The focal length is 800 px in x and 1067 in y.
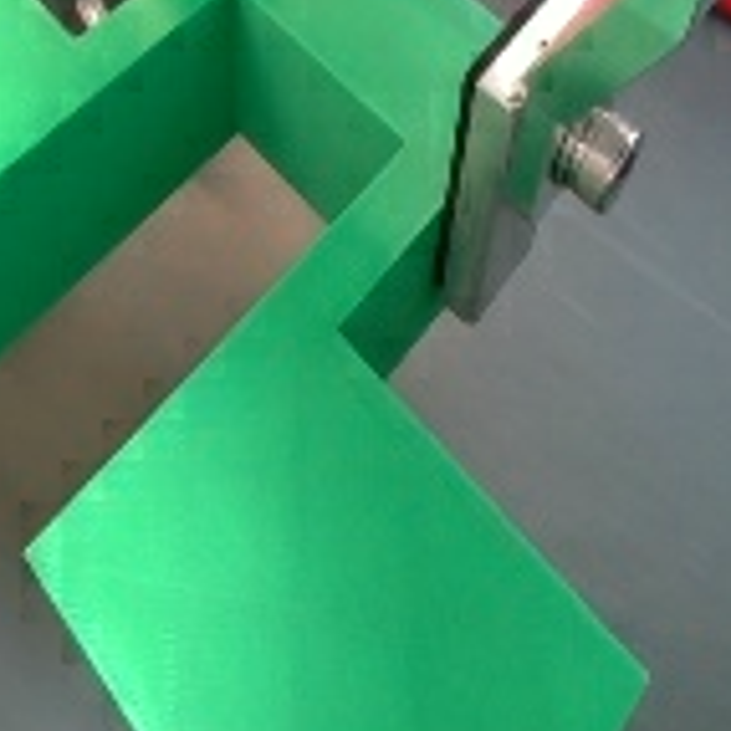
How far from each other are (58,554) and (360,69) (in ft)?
0.264

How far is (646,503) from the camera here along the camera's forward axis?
208 mm

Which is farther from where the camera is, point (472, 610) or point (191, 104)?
point (191, 104)

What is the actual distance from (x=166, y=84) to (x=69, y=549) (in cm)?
7.4

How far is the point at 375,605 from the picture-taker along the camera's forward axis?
0.345 feet

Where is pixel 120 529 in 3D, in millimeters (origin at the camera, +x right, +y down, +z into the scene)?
(-33, 17, 107)

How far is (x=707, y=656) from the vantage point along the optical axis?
0.633ft

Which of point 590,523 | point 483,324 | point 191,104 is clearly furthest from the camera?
point 483,324

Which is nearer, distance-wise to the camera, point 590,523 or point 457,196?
point 457,196

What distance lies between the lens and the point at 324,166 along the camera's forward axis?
0.517 feet

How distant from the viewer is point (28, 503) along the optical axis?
0.196 meters

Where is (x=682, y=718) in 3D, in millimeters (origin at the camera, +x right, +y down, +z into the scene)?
(70, 58, 187)

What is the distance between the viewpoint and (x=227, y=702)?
100 mm

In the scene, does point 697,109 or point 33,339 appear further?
point 697,109

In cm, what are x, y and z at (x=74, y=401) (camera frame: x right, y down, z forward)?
(-7.8, 0.7, 20.9)

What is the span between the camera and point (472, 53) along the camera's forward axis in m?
0.146

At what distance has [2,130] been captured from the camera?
13.2 centimetres

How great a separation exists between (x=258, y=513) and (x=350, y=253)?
3.6 centimetres

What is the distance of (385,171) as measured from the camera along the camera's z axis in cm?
13.3

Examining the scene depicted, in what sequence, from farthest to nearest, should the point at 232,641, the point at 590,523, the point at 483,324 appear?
the point at 483,324
the point at 590,523
the point at 232,641

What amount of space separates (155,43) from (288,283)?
49mm

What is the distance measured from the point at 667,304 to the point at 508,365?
5.0 cm

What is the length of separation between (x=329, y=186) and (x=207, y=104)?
0.097 ft
